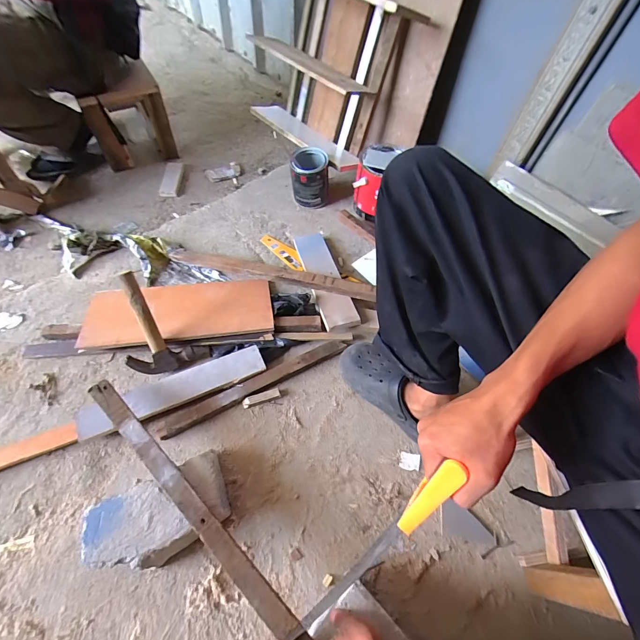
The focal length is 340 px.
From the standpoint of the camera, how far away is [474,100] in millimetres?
1021

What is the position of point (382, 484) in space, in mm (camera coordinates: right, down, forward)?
(120, 318, 639)

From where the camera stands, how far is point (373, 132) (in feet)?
3.50

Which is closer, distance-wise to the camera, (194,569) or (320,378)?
(194,569)

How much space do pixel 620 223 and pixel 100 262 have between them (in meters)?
1.22

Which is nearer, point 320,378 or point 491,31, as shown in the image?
point 320,378

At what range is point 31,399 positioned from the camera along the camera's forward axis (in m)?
0.70

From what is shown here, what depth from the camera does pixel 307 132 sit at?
1.10m

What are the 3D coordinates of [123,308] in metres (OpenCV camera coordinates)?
(-0.431, -0.023, 0.763)

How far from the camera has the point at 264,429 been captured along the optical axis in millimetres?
686

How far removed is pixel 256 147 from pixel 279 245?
529 millimetres

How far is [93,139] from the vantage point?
3.643 feet

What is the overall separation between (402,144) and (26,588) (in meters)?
1.27

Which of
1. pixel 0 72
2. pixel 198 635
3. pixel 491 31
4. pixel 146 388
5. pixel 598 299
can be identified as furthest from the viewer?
pixel 491 31

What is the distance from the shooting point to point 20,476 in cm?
61.7

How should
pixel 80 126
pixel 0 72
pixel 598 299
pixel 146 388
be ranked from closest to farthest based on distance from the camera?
1. pixel 598 299
2. pixel 146 388
3. pixel 0 72
4. pixel 80 126

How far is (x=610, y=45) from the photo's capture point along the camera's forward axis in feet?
2.21

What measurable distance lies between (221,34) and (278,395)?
66.96 inches

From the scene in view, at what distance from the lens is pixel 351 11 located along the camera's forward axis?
0.93m

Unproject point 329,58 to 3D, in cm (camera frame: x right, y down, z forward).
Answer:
(3.0, -74.1, 99.8)

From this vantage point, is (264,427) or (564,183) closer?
(264,427)

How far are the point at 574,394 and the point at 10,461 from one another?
89.1 cm

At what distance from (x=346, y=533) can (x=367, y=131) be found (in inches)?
41.69
